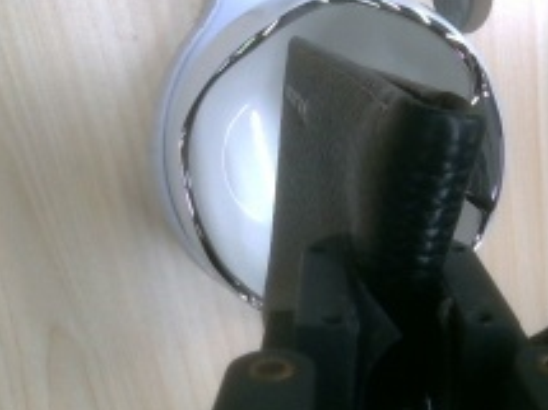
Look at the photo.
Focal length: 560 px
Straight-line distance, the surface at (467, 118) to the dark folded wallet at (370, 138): 1.5 cm.
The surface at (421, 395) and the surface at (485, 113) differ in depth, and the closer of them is the surface at (421, 395).
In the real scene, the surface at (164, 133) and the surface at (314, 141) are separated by 12.2 cm, point to point.
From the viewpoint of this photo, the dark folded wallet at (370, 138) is 8.6 cm away.
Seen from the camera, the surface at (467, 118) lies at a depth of 7.7 cm.
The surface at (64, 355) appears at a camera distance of 26.2 cm.
